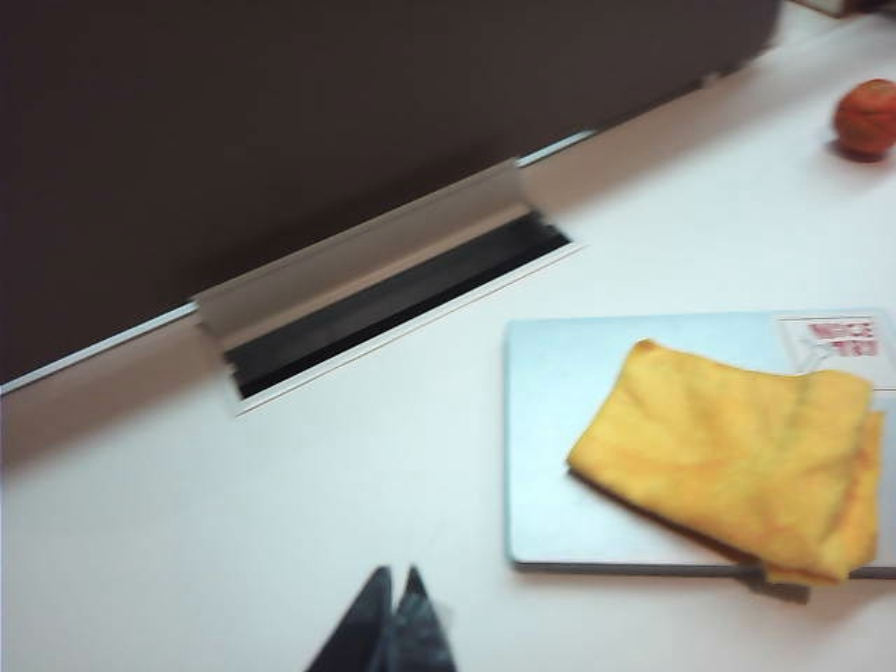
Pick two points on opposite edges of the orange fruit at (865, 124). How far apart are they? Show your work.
Real size ≈ 7.5 cm
Opposite edges: (865, 81), (865, 154)
Size in the image = 154 - 81 = 73 px
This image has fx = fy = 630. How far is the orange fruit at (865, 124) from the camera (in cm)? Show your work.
Depth = focal length * real size / size in the image = 630 * 7.5 / 73 = 64.7 cm
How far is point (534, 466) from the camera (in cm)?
48.5
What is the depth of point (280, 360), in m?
0.61
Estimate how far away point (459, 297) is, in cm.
64.1
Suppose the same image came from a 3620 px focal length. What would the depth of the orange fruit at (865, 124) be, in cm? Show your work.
Depth = focal length * real size / size in the image = 3620 * 7.5 / 73 = 371.9 cm
